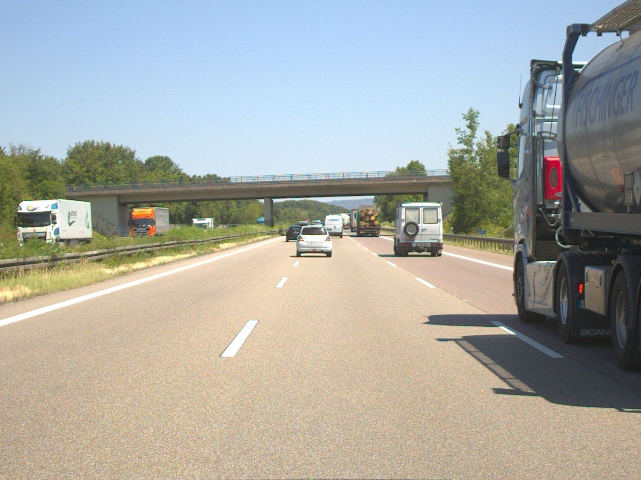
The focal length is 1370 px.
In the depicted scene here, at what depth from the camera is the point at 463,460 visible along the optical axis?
29.7ft

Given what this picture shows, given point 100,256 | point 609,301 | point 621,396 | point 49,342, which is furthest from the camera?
point 100,256

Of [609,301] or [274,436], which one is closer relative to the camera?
[274,436]

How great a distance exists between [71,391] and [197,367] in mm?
2385

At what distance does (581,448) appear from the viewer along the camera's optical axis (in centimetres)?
959

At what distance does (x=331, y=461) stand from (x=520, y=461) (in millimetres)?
1242

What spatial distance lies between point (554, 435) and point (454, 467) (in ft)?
5.23

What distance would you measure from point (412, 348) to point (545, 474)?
878 cm

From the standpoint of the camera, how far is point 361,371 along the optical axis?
14492 millimetres

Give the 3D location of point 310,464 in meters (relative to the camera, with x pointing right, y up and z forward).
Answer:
(-0.06, -1.46, 9.01)

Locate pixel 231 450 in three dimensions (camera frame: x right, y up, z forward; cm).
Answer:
(-61, -143, 940)

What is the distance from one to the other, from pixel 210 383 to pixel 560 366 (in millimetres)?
4119

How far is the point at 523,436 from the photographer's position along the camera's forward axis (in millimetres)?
10120

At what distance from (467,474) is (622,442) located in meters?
1.78

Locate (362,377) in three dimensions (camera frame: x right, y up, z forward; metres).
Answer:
(0.43, -1.39, 14.02)

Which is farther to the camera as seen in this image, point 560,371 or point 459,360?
point 459,360

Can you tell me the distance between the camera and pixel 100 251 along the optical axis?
43.7 m

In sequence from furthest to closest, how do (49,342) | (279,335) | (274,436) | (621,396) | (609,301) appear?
(279,335)
(49,342)
(609,301)
(621,396)
(274,436)

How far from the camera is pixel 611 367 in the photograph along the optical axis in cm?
1495

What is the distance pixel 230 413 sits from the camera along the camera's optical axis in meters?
11.3

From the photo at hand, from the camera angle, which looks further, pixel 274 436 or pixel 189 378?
pixel 189 378

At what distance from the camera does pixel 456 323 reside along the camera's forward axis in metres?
21.5

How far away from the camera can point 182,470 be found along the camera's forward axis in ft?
28.4
